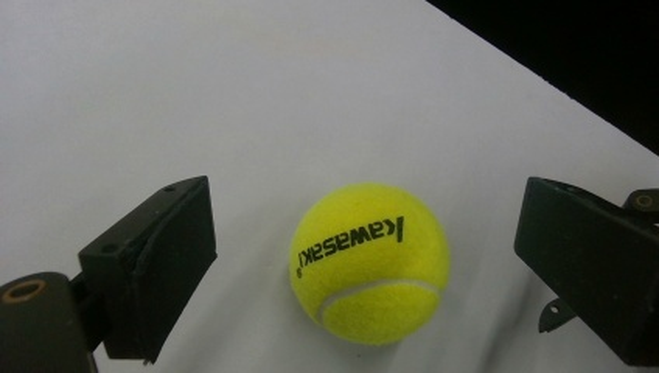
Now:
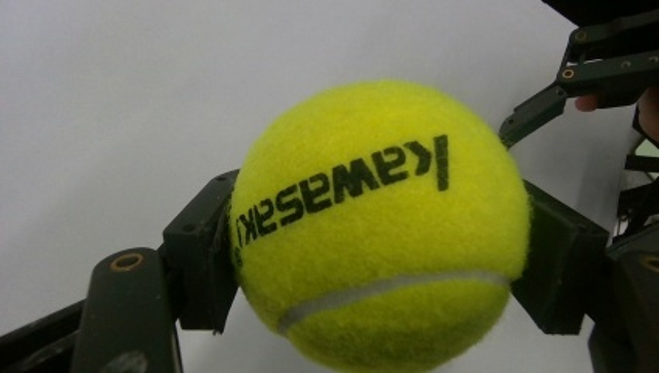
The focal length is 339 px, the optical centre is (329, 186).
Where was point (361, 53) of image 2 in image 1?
[361, 172]
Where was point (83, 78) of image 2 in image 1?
[8, 223]
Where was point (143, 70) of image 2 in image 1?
[89, 208]
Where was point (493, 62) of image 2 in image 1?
[518, 175]
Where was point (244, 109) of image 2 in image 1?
hidden
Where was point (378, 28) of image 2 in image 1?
[382, 139]
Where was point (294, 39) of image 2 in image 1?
[281, 158]
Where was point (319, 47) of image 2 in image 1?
[311, 166]
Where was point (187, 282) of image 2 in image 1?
on the gripper
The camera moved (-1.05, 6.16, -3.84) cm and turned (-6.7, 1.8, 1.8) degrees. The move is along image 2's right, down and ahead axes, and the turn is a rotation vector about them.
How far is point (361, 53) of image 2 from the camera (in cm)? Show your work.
Same point in image 1: (361, 172)
Lens distortion: small
With the camera's turn undone = (361, 172) rotated by (6.7, -1.8, -1.8) degrees = (350, 131)
Disparity in y = 131 - 53 = 78 px
Pixels from centre = 131 - 186 = -55 px
Depth = (focal length * move down - pixels from centre * move ahead) / disparity = (339 * 6.16 - (-55) * (-3.84)) / 78 = (2088.24 - 211.2) / 78 = 1877.04 / 78 = 24.1 cm
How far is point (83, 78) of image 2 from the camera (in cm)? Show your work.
Same point in image 1: (8, 223)
Lens distortion: small
With the camera's turn undone = (8, 223) rotated by (6.7, -1.8, -1.8) degrees = (-9, 194)
Disparity in y = 194 - 78 = 116 px
Pixels from centre = 194 - 186 = 8 px
Depth = (focal length * move down - pixels from centre * move ahead) / disparity = (339 * 6.16 - 8 * (-3.84)) / 116 = (2088.24 - (-30.72)) / 116 = 2118.96 / 116 = 18.3 cm
